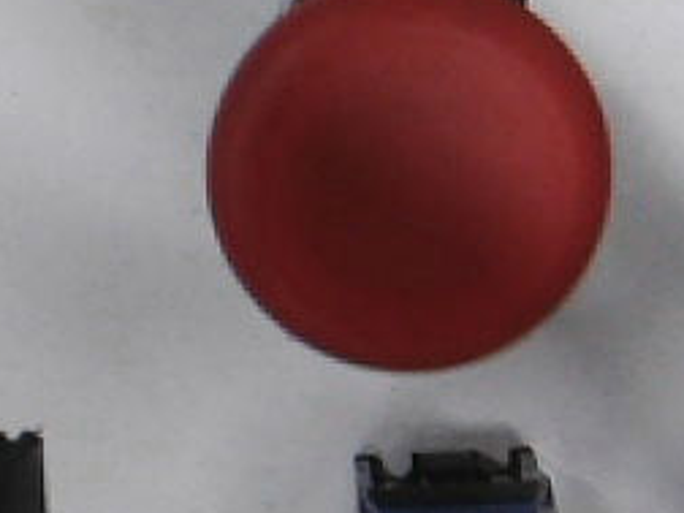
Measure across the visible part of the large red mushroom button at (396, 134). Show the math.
True size ~ 3.8 cm
Edge pixels: (247, 51), (596, 246)
Apparent size = sqrt((596 - 247)**2 + (246 - 51)**2) = 400 px
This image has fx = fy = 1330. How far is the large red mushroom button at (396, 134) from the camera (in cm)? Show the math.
Depth = focal length * true size / apparent size = 1330 * 3.8 / 400 = 12.6 cm
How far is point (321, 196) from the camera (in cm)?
12.4
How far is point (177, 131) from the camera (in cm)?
19.9
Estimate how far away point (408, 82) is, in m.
0.12
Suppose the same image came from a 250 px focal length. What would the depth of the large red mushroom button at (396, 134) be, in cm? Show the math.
Depth = focal length * true size / apparent size = 250 * 3.8 / 400 = 2.4 cm
